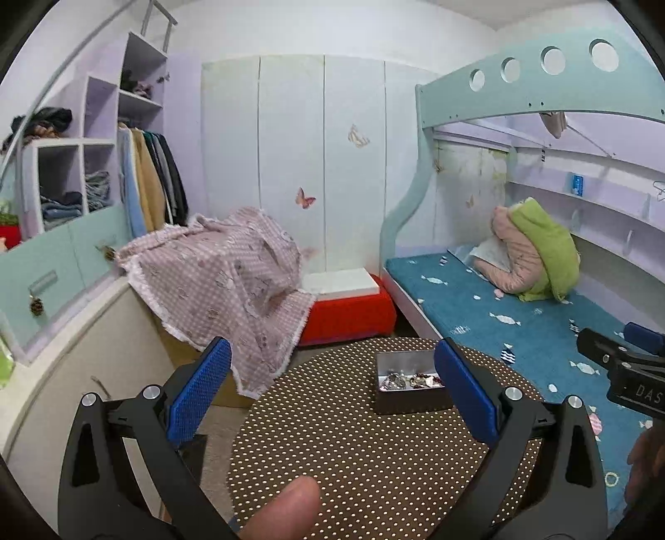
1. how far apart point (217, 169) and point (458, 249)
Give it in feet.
approximately 5.7 feet
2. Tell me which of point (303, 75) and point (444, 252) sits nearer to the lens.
point (303, 75)
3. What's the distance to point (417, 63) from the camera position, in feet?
approximately 4.1 feet
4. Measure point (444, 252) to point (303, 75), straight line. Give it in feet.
approximately 5.2 feet
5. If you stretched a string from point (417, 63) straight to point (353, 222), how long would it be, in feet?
approximately 4.1 feet
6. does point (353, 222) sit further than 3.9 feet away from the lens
yep
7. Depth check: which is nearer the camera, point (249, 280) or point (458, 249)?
point (249, 280)
